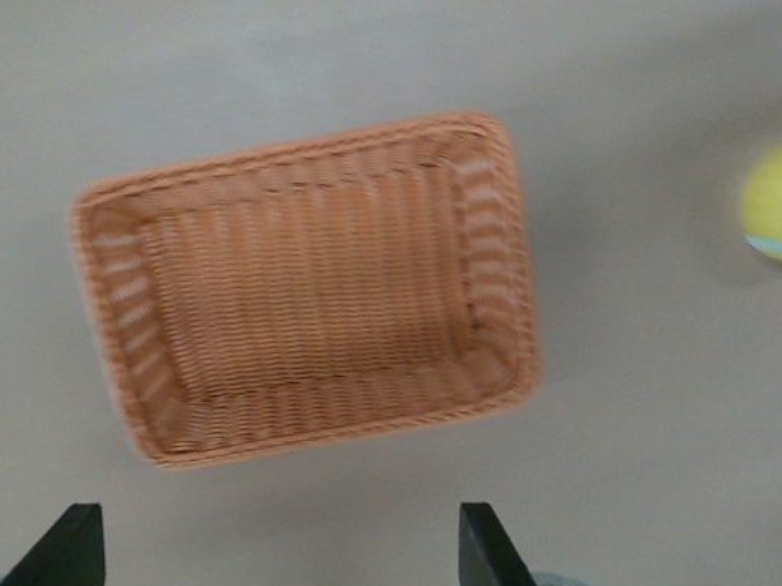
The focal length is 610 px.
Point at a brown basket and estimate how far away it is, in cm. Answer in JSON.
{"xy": [327, 289], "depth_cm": 54.0}
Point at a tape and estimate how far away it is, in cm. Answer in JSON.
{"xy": [778, 192], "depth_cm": 49.4}
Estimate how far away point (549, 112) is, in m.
0.514
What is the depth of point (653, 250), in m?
0.541
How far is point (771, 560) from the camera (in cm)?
60.8
